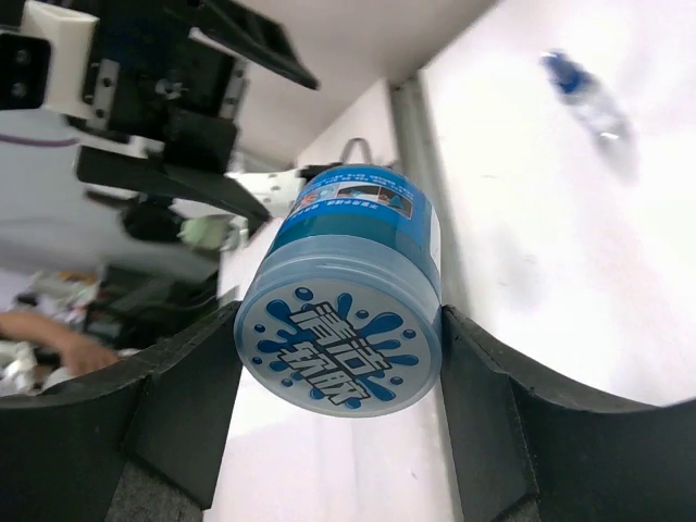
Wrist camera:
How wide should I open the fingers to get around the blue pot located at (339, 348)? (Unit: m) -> approx. 0.056 m
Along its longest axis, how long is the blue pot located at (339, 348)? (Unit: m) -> approx. 0.090 m
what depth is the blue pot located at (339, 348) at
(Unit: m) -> approx. 0.127 m
